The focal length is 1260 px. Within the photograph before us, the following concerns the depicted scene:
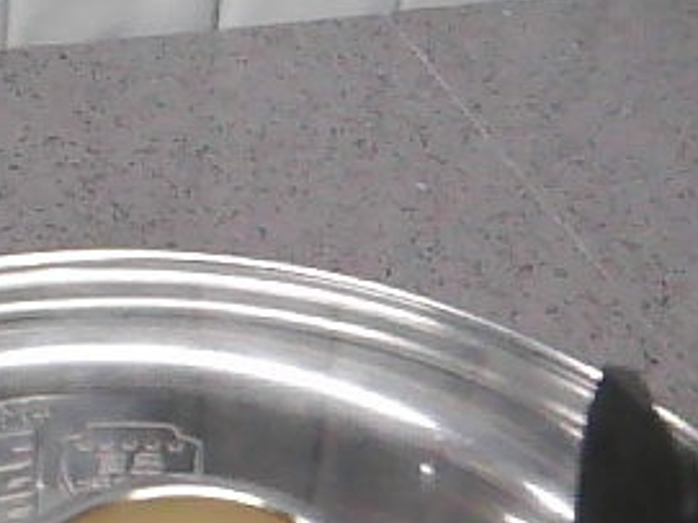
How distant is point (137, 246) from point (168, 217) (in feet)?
0.063

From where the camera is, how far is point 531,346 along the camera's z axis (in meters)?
0.228

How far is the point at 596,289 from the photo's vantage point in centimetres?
46.8

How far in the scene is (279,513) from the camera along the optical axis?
115 mm

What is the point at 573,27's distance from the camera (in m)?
0.617

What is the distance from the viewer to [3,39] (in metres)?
0.524

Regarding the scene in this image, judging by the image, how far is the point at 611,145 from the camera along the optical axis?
0.543 m

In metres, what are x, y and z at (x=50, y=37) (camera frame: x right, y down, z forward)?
(-0.127, -0.096, 0.532)

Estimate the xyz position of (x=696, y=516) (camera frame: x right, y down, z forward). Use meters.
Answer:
(0.026, 0.019, 0.096)

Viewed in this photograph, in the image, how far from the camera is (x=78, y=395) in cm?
22.9

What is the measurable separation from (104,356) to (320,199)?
259mm

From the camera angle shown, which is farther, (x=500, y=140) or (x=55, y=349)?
(x=500, y=140)

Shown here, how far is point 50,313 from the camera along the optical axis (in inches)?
8.91

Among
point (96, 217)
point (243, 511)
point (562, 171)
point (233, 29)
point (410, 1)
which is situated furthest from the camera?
point (410, 1)

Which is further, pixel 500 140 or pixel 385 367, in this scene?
pixel 500 140

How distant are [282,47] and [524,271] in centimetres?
16.5

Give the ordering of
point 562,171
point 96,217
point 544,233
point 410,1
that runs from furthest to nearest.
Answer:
point 410,1, point 562,171, point 544,233, point 96,217

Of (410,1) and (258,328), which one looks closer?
(258,328)

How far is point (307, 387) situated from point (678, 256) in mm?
294

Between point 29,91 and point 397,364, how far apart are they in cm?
31.9

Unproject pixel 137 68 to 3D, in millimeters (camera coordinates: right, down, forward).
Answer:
(-89, -82, 528)

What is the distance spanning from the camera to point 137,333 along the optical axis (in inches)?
9.04
